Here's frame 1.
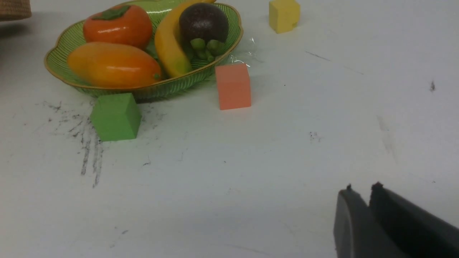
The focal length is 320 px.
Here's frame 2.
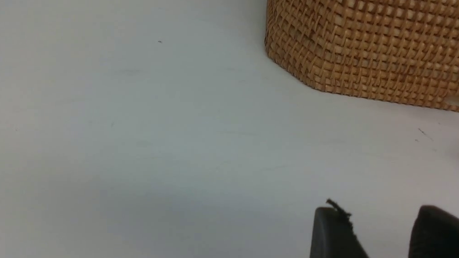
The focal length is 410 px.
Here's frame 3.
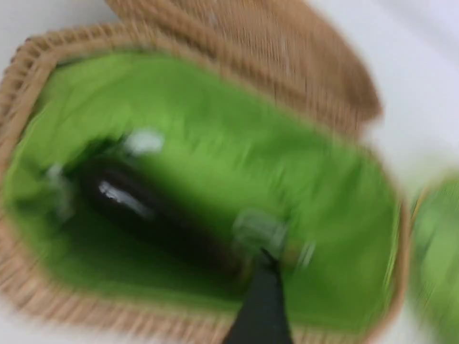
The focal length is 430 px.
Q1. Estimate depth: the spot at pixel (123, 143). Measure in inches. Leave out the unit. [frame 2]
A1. 10.0

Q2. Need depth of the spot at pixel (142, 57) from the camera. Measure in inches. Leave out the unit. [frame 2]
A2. 12.6

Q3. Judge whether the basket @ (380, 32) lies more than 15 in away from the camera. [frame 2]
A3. No

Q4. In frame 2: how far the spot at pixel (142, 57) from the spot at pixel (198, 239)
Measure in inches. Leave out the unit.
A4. 6.3

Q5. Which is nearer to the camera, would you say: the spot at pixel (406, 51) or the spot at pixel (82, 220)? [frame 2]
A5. spot at pixel (82, 220)

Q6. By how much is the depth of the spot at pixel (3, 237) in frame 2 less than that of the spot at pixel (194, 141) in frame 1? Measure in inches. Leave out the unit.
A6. 4.9

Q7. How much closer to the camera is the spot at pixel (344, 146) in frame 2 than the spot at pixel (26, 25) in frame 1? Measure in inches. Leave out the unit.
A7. 11.4

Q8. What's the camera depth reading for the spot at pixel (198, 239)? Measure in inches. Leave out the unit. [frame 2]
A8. 8.6

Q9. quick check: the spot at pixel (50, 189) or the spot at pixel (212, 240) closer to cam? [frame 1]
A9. spot at pixel (212, 240)

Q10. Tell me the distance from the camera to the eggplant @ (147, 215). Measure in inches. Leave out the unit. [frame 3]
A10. 11.9

